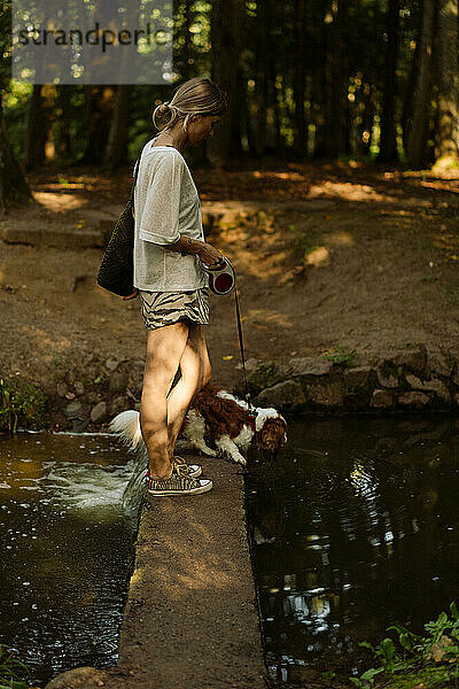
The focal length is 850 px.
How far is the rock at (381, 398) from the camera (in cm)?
825.8
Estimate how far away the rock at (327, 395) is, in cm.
821.9
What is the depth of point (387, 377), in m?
8.29
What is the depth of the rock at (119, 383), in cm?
810.9
